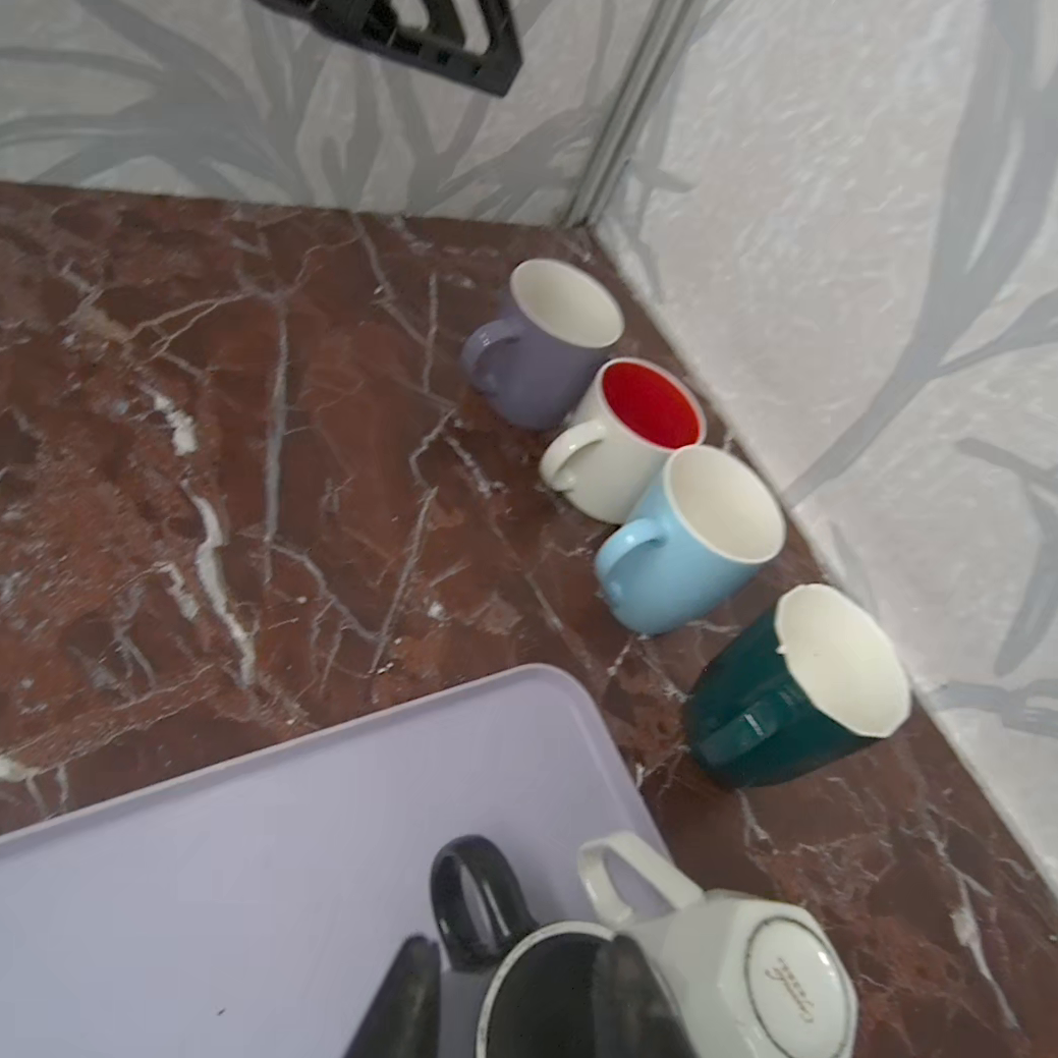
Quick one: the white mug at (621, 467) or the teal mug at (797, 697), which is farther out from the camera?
the white mug
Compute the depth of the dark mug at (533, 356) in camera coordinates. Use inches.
19.0in
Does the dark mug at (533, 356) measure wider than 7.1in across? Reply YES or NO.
NO
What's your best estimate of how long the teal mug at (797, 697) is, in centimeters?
12.5cm
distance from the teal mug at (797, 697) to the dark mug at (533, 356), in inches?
10.8in
